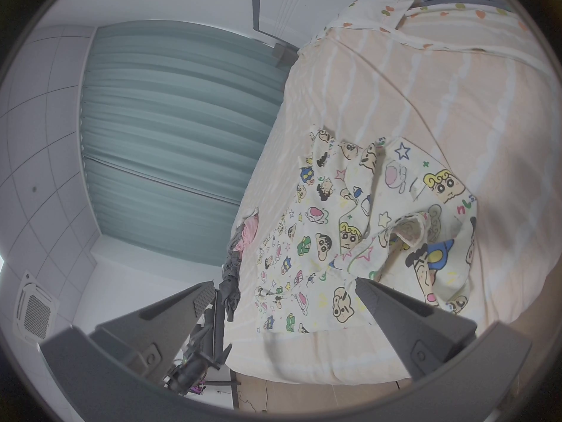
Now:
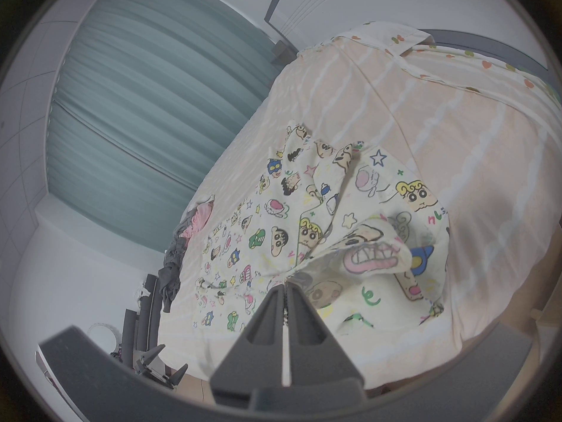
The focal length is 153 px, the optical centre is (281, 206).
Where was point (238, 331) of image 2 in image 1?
[298, 330]
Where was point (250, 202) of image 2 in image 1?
[291, 211]
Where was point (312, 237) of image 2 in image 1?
[352, 239]
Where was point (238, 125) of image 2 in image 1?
[263, 135]
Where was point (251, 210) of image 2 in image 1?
[294, 219]
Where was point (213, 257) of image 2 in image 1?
[267, 266]
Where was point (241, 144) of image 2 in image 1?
[271, 154]
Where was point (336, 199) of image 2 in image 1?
[369, 200]
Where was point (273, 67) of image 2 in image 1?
[279, 70]
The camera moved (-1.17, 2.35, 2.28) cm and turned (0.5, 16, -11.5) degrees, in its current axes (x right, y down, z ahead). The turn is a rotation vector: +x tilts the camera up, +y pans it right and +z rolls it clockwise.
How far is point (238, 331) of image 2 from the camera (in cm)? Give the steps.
In image 1: (298, 330)
Lens distortion: too large to triangulate
Depth by eye ~ 23.5 cm
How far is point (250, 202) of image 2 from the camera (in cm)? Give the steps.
In image 1: (291, 211)
Lens distortion: small
With the camera's turn undone = (291, 211) rotated by (-0.5, -16, 11.5) degrees = (247, 210)
Shift in y = 210 - 202 = 8 px, too small to triangulate
Depth by eye ~ 41.3 cm
